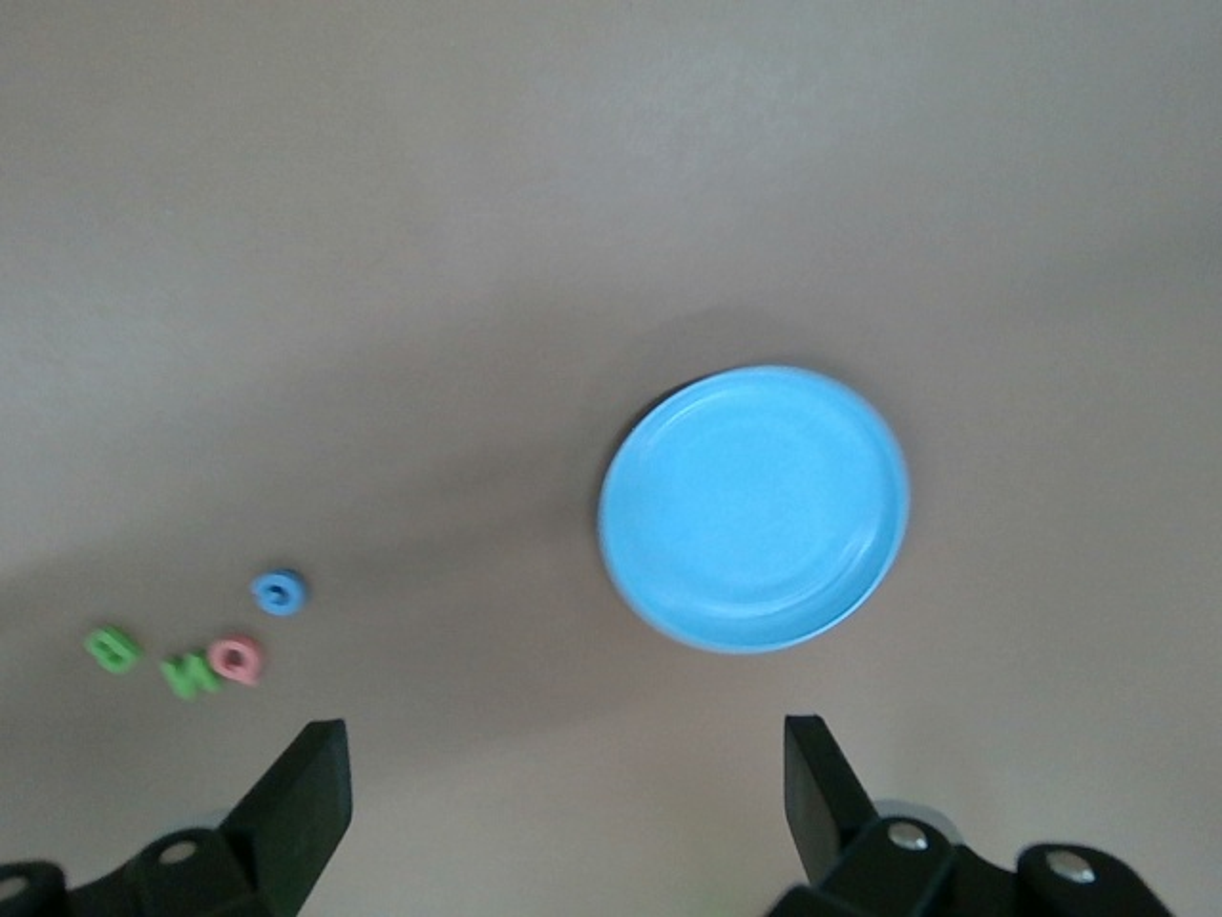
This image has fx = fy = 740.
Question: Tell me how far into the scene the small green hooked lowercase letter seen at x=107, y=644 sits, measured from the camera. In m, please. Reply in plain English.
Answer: Seen from the camera, the small green hooked lowercase letter seen at x=107, y=644 lies at a depth of 0.527 m.

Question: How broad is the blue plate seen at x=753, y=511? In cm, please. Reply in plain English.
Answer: Measured across, the blue plate seen at x=753, y=511 comes to 19.9 cm.

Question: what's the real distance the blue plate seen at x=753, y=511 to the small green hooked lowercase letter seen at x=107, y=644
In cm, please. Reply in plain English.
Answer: Going straight from the blue plate seen at x=753, y=511 to the small green hooked lowercase letter seen at x=107, y=644 covers 47.0 cm.

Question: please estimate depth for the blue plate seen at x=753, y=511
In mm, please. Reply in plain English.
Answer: In this image, the depth of the blue plate seen at x=753, y=511 is roughly 499 mm.

